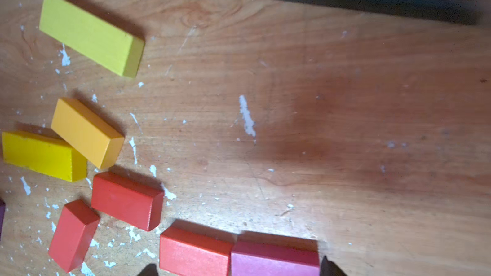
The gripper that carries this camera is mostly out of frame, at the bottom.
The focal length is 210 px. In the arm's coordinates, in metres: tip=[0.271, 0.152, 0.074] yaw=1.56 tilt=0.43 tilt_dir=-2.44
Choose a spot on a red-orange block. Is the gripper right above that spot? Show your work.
Red-orange block: at (77, 222)
Where the gripper would land: (266, 217)
Offset right in the image ≈ -0.168 m
Offset up in the image ≈ -0.020 m
Image right, in the arm's axes = (cos(yaw), sin(yaw)) = (cos(1.56), sin(1.56)) = (0.011, 1.000)
Image up, in the arm's axes = (-sin(yaw), cos(yaw)) = (-1.000, 0.011)
Move = offset right × image right + offset up × image up = -0.168 × (0.011, 1.000) + (-0.020) × (-1.000, 0.011) = (0.018, -0.168) m
New position = tip + move = (0.271, 0.152) + (0.018, -0.168) = (0.289, -0.016) m
Distance to move = √(0.018² + (-0.168)²) = 0.169 m
Lined up (within 0.02 m)? 0.169 ≥ 0.02, so no
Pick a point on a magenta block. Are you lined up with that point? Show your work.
Magenta block: at (274, 271)
Where the gripper would land: (266, 217)
Offset right in the image ≈ 0.008 m
Offset up in the image ≈ -0.029 m
Image right, in the arm's axes = (cos(yaw), sin(yaw)) = (cos(1.56), sin(1.56)) = (0.011, 1.000)
Image up, in the arm's axes = (-sin(yaw), cos(yaw)) = (-1.000, 0.011)
Move = offset right × image right + offset up × image up = 0.008 × (0.011, 1.000) + (-0.029) × (-1.000, 0.011) = (0.029, 0.008) m
New position = tip + move = (0.271, 0.152) + (0.029, 0.008) = (0.300, 0.160) m
Distance to move = √(0.029² + 0.008²) = 0.030 m
Lined up (within 0.02 m)? 0.030 ≥ 0.02, so no
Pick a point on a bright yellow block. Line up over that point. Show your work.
Bright yellow block: at (111, 46)
Where the gripper would land: (266, 217)
Offset right in the image ≈ -0.116 m
Offset up in the image ≈ 0.116 m
Image right, in the arm's axes = (cos(yaw), sin(yaw)) = (cos(1.56), sin(1.56)) = (0.011, 1.000)
Image up, in the arm's axes = (-sin(yaw), cos(yaw)) = (-1.000, 0.011)
Move = offset right × image right + offset up × image up = -0.116 × (0.011, 1.000) + 0.116 × (-1.000, 0.011) = (-0.117, -0.115) m
New position = tip + move = (0.271, 0.152) + (-0.117, -0.115) = (0.154, 0.037) m
Distance to move = √((-0.117)² + (-0.115)²) = 0.164 m
Lined up before moving (within 0.02 m)? 0.164 ≥ 0.02, so no
